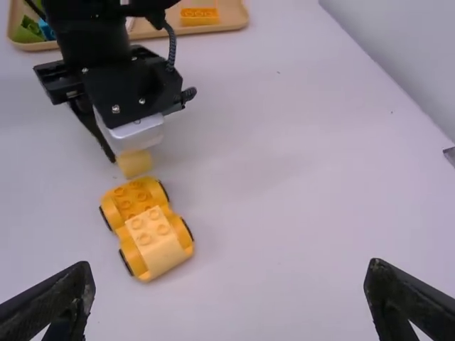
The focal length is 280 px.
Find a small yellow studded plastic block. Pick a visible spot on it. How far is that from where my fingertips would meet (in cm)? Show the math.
Where the fingertips would meet: pixel (230, 275), depth ≈ 9.5 cm
Small yellow studded plastic block: pixel (155, 238), depth ≈ 22.8 cm
Forward = object depth - fingertip depth = 22.8 - 9.5 = 13.3 cm
Right of the fingertips ≈ -6.0 cm
Down from the fingertips ≈ 1.8 cm
Straight-line distance = sqrt(forward^2 + right^2 + down^2) = sqrt(13.3^2 + (-6.0)^2 + 1.8^2) = 14.7 cm
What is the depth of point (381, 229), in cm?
29.6
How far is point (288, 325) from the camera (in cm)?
23.7
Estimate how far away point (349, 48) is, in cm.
48.6
